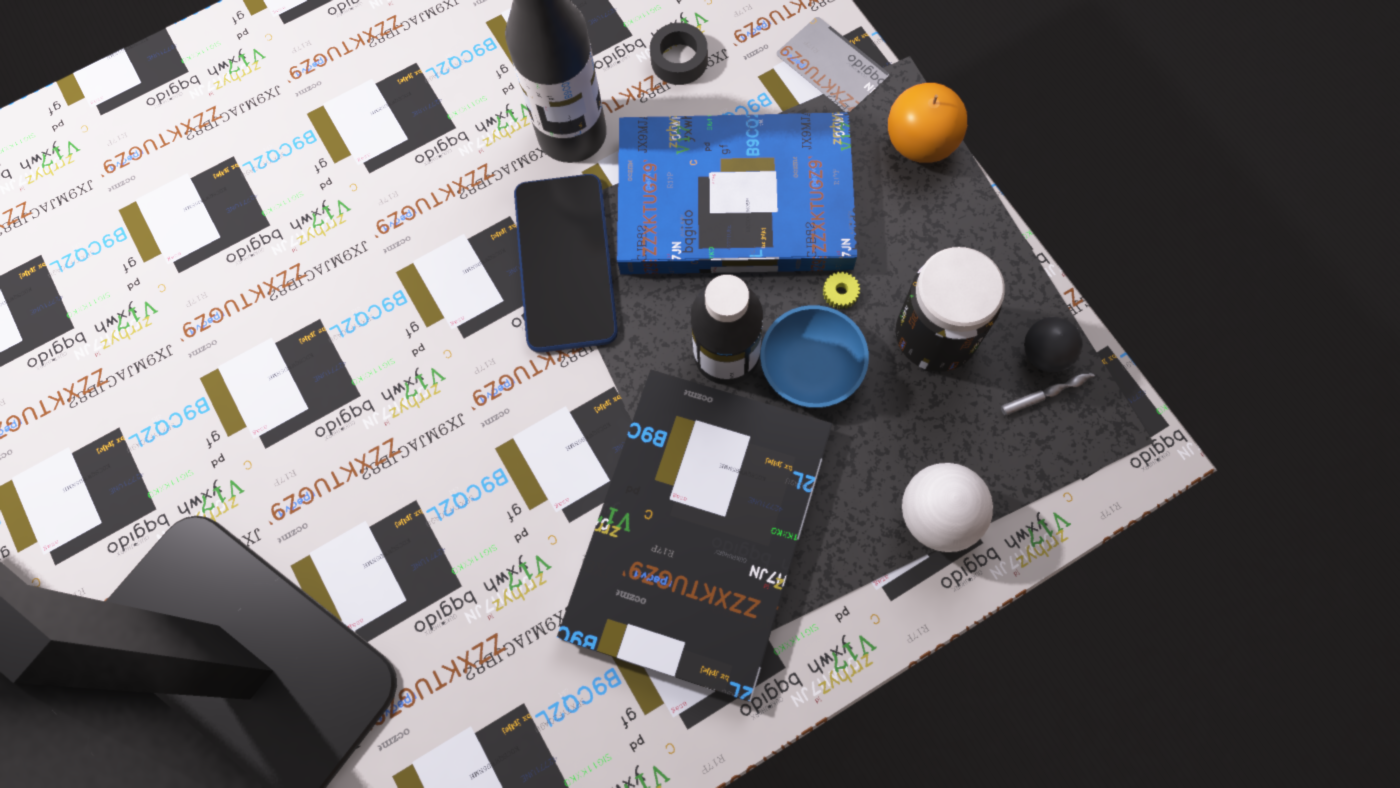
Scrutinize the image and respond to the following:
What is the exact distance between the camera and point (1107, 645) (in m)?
1.582

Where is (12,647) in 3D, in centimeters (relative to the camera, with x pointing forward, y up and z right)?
(52.2, -12.3, -33.3)

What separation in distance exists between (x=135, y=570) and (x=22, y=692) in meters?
0.302

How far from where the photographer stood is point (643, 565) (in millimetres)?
789

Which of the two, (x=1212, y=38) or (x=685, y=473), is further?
(x=1212, y=38)

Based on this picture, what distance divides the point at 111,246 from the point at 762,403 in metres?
0.558

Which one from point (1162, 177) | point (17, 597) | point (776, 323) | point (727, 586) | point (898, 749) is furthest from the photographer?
point (1162, 177)

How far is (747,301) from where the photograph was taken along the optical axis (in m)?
0.739

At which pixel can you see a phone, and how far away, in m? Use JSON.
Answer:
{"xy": [564, 263], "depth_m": 0.873}

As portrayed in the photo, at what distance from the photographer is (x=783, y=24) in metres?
0.947

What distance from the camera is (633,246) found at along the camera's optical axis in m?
0.857

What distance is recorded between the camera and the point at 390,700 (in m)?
0.776

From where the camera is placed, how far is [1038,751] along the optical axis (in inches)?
60.65

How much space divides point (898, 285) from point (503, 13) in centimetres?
42.8

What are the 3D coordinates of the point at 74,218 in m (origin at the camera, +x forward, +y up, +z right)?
(0.906, 0.148, -0.526)

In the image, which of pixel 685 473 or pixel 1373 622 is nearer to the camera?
pixel 685 473

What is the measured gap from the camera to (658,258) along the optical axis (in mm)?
853

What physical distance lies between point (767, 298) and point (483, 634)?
0.341 m
